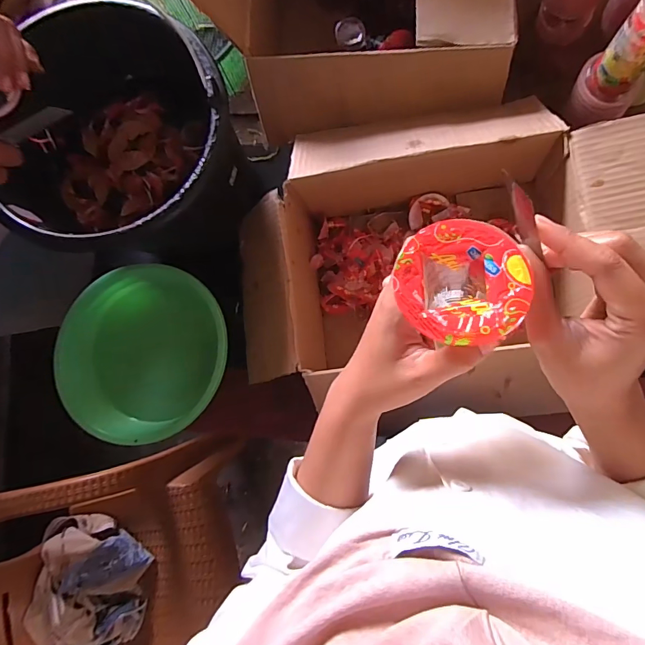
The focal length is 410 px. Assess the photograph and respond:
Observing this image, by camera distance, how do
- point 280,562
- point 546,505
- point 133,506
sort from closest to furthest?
point 546,505
point 280,562
point 133,506

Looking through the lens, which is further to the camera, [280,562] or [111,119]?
[111,119]

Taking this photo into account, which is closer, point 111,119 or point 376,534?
point 376,534

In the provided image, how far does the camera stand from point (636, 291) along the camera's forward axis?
170 millimetres

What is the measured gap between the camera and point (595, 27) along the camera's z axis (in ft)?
1.808

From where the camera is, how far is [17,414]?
1.295 meters

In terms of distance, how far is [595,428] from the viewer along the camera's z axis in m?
0.231

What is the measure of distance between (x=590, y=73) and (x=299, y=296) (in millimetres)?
446

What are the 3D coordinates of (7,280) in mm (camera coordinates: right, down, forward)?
(-431, -62, 636)

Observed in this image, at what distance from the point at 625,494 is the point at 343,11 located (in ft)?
2.222

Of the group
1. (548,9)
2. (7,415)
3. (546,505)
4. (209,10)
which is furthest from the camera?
(7,415)

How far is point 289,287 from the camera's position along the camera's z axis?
1.613ft

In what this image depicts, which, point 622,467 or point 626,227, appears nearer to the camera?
point 622,467

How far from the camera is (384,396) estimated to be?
0.251 m

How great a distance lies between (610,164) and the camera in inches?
16.08

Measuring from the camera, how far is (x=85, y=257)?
706 mm

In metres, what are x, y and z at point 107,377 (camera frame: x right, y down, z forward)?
(-0.288, 0.074, 0.616)

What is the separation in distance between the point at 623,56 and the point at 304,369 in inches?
19.25

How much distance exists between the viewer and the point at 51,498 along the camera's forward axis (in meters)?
0.912

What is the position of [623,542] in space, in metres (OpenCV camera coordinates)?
(0.155, 0.112, 0.195)

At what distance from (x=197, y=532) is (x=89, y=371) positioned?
1.946 ft

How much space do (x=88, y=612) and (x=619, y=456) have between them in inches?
46.19

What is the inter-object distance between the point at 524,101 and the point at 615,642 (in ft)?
1.872
